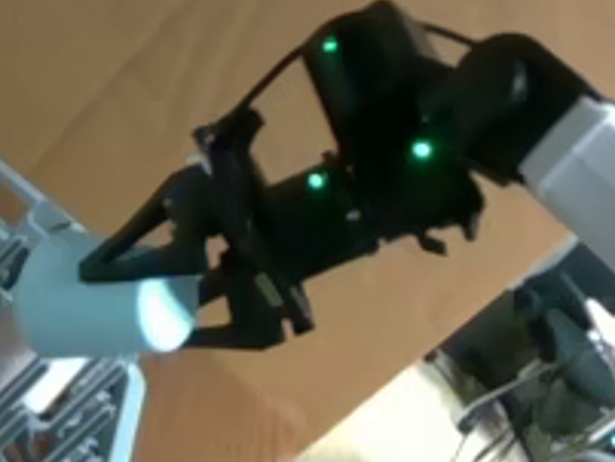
Along the camera's viewing axis, the spot at [105, 387] is seventy-nine centimetres out.
The actual distance between the spot at [32, 154] and the spot at [136, 338] is close to forty-four centimetres.
In the depth comparison of the spot at [136, 338] and the spot at [68, 105], the closer one is the spot at [136, 338].
Looking at the spot at [573, 32] and the spot at [546, 368], what sits nearer the lens is the spot at [573, 32].
The segment joining the spot at [105, 387] and the spot at [212, 56] has a length of thirty-two centimetres.
